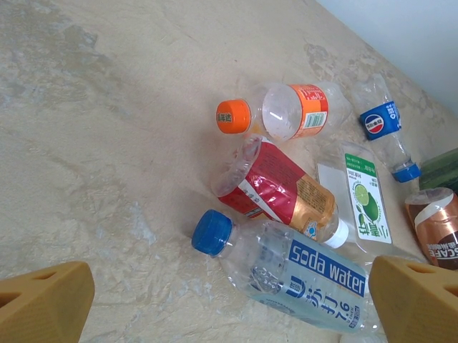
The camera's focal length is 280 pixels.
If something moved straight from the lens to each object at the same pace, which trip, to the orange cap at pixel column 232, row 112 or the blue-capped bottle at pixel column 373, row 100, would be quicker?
The orange cap
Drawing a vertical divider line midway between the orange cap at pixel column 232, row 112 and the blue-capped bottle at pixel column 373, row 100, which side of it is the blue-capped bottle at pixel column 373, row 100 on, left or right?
Right
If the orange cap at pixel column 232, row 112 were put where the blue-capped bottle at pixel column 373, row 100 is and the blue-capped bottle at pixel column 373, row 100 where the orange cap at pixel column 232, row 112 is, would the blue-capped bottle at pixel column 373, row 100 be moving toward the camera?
Yes
